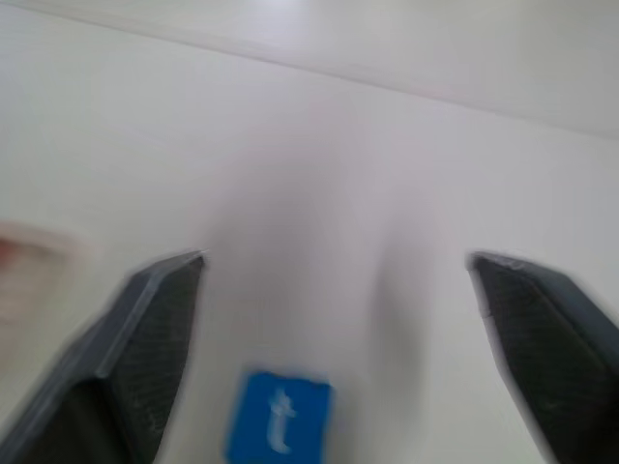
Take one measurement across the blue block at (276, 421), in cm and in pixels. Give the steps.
Physical size ≈ 2.9 cm
Opposite edges: (237, 416), (324, 429)
Apparent size = √((324 − 237)² + (429 − 416)²) = 88 px
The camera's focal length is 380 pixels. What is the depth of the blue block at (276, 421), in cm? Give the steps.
Distance from the camera = focal length × physical size / apparent size = 380 × 2.9 / 88 = 12.5 cm
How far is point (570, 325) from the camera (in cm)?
6.4
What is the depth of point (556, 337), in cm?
6.7
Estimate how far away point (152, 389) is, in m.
0.066
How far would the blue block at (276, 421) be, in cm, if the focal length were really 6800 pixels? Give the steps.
Distance from the camera = focal length × physical size / apparent size = 6800 × 2.9 / 88 = 224.1 cm
